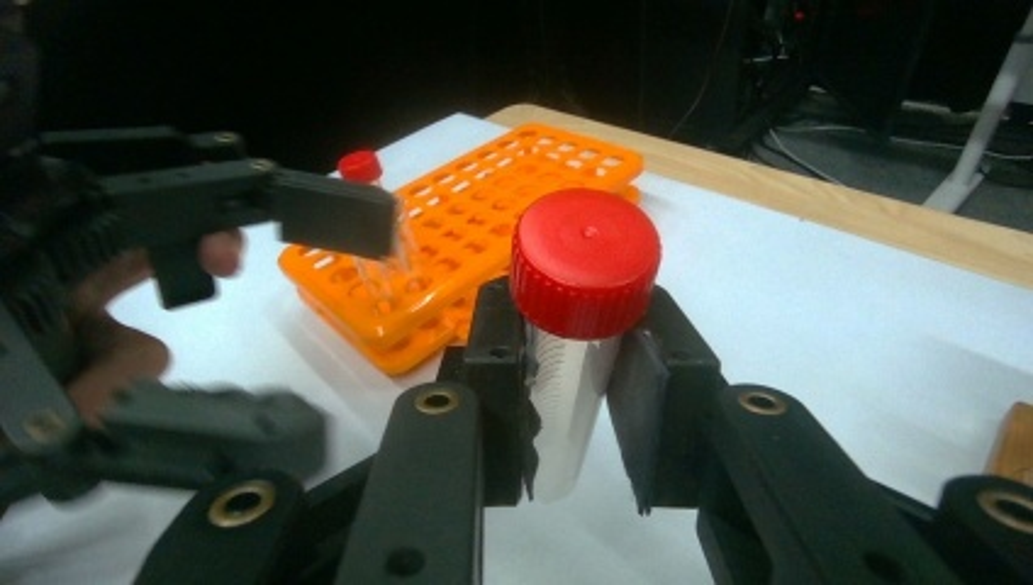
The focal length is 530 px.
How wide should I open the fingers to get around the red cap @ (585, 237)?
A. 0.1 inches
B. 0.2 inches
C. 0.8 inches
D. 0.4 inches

C

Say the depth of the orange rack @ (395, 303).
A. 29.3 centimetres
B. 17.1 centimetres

A

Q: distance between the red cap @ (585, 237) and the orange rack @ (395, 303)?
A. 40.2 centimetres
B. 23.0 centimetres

B

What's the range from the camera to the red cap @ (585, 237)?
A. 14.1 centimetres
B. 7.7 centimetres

B

